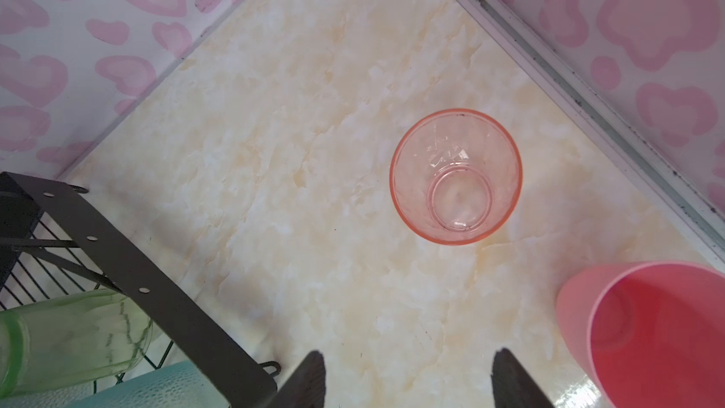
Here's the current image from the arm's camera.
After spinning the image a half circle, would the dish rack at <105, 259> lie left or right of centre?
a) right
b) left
a
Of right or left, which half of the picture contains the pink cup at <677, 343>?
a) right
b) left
a
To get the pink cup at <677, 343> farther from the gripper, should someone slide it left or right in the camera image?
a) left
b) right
b
